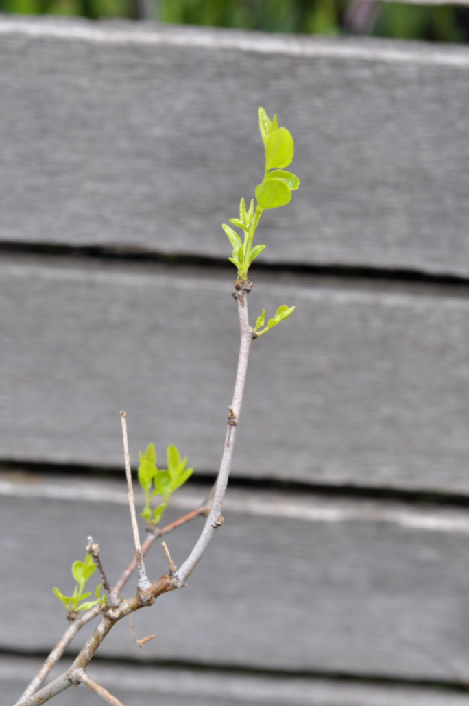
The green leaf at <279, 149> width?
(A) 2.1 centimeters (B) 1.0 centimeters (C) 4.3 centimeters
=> (B) 1.0 centimeters
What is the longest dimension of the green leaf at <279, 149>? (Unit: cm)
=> 1.5 centimeters.
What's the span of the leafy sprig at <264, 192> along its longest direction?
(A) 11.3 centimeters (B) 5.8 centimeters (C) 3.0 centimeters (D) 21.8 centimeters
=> (B) 5.8 centimeters
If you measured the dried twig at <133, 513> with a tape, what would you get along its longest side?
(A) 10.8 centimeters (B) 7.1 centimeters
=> (B) 7.1 centimeters
